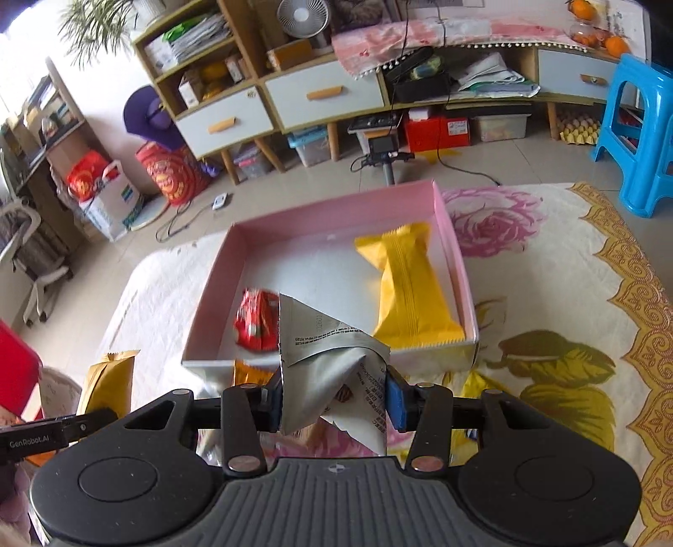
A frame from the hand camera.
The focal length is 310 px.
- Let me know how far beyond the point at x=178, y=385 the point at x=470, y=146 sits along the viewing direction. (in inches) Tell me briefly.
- Approximately 25.7 inches.
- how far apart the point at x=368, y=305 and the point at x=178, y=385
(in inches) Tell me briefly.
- About 8.9 inches.
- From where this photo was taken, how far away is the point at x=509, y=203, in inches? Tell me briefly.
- Roughly 12.6 inches from the viewpoint.
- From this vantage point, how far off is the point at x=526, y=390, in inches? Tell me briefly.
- Depth: 8.0 inches.
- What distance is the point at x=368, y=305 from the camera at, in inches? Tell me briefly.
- It's 11.5 inches away.
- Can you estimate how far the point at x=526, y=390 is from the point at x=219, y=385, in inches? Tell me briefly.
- It's about 10.8 inches.
